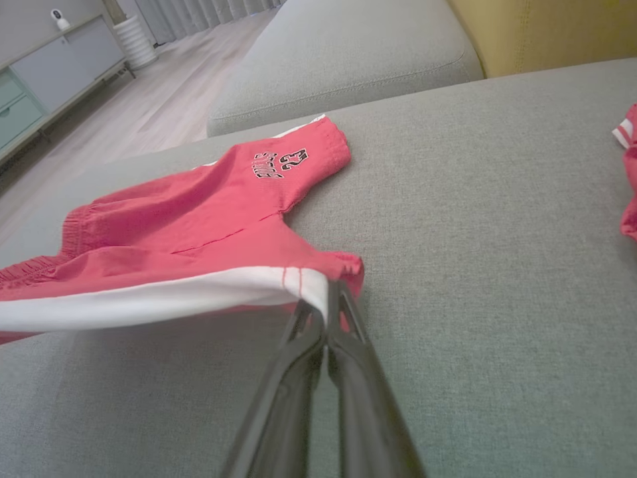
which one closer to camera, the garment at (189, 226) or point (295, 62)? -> garment at (189, 226)
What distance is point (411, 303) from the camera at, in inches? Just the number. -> 8.6
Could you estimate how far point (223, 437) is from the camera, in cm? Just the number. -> 20.3
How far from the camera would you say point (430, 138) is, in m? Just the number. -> 0.332
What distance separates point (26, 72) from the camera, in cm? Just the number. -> 202.5
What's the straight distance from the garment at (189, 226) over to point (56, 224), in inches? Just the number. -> 11.3
